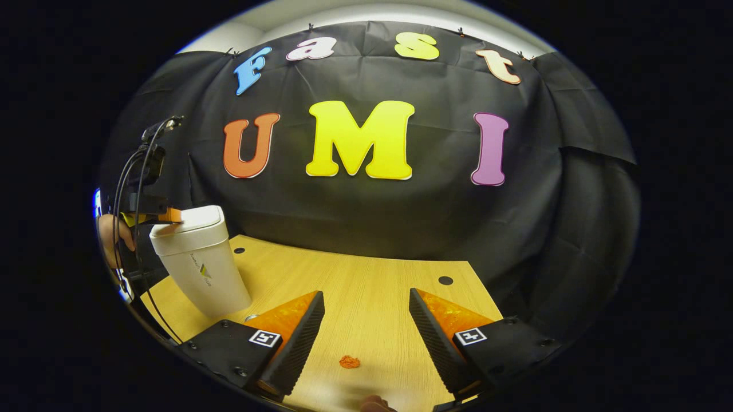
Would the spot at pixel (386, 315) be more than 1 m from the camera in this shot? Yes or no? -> no
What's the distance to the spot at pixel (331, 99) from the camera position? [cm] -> 54.3 cm
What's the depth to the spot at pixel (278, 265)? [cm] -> 62.2 cm
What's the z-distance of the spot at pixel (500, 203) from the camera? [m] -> 0.577 m
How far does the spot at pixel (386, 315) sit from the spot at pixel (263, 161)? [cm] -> 75.4 cm
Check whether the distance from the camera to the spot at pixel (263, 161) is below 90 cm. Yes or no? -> yes
